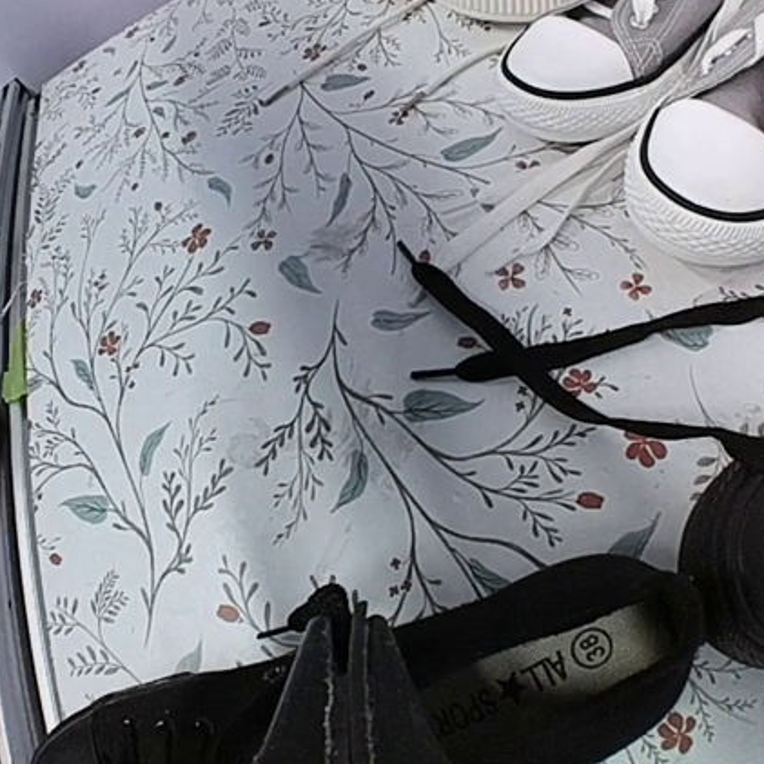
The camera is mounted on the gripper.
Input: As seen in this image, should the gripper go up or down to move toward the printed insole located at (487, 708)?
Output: down
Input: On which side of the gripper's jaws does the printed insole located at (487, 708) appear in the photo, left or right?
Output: right
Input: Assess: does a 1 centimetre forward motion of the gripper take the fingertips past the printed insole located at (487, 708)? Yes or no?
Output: no
